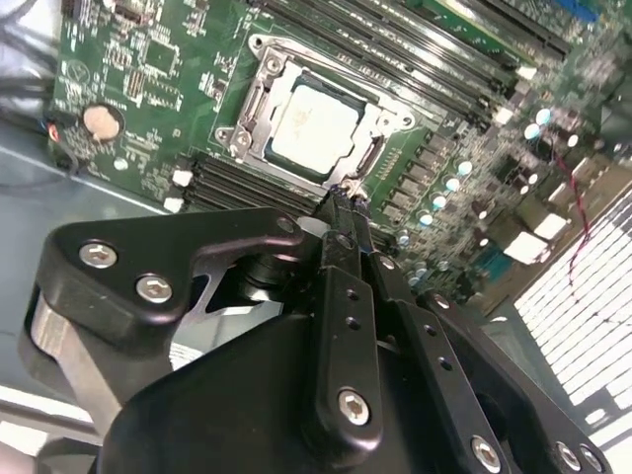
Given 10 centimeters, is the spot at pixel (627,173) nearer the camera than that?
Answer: No.
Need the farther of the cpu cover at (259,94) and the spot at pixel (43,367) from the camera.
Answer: The cpu cover at (259,94).
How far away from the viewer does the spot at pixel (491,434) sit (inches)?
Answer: Approx. 3 inches.
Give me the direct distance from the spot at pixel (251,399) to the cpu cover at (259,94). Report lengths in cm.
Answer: Approx. 18 centimeters.
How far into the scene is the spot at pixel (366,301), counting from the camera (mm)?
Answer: Approx. 92 millimeters.
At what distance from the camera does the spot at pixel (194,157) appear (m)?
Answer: Approx. 0.23 meters.
